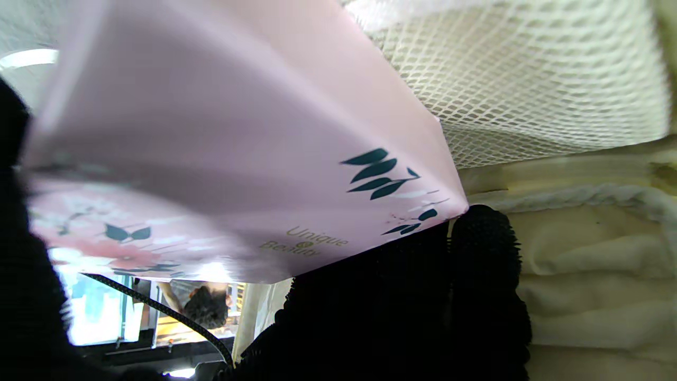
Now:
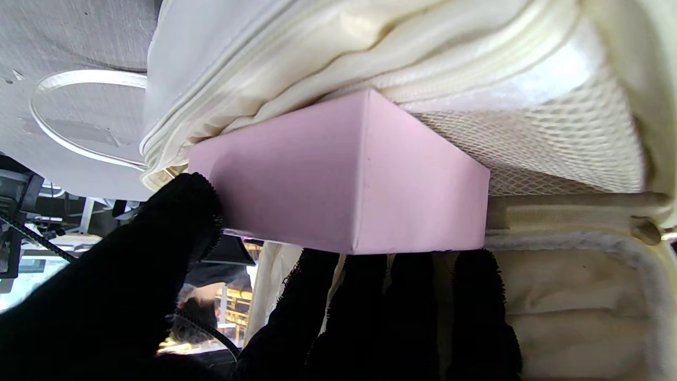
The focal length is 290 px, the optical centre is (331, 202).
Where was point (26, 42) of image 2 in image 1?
out of view
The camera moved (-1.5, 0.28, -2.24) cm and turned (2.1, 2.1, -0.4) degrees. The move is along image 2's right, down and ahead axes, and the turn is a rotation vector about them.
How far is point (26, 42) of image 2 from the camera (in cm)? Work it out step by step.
Same point in image 1: out of view, so can't triangulate
Depth ~ 18.4 cm
